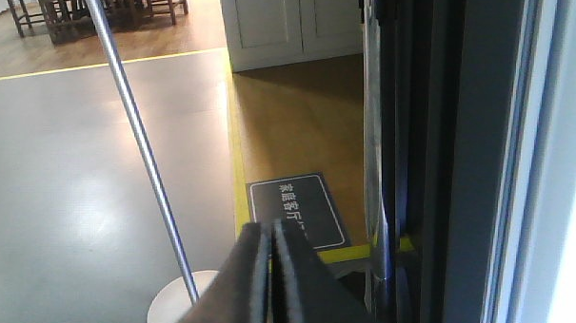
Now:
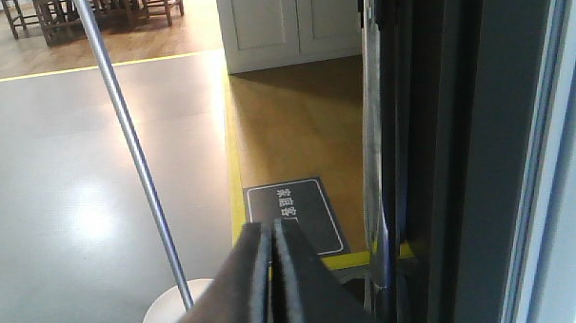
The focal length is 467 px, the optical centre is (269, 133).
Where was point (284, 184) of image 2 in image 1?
[286, 180]
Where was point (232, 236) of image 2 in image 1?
[235, 230]
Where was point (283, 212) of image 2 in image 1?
[285, 206]
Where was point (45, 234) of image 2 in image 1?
[52, 227]
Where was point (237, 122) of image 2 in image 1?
[240, 119]
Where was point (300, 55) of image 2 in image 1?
[303, 53]
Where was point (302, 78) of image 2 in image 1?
[305, 76]
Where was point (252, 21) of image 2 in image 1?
[256, 19]
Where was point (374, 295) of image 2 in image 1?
[374, 287]
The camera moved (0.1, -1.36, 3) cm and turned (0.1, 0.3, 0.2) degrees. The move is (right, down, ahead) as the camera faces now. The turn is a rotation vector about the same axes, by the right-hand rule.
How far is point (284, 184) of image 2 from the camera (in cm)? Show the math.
Match in image 1: (286, 180)
Lens distortion: small
With the camera's turn undone = (286, 180) rotated by (-0.1, -0.3, -0.2) degrees = (284, 181)
Shift in y = 181 − 184 = -3 px, too small to triangulate
Estimated depth ≈ 182.4 cm
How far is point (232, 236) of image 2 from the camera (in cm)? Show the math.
Match in image 1: (235, 230)
Lens distortion: small
With the camera's turn undone = (235, 230) rotated by (-0.1, -0.3, -0.2) degrees = (233, 231)
Shift in y = 231 − 236 = -5 px, too small to triangulate
Estimated depth ≈ 157.2 cm
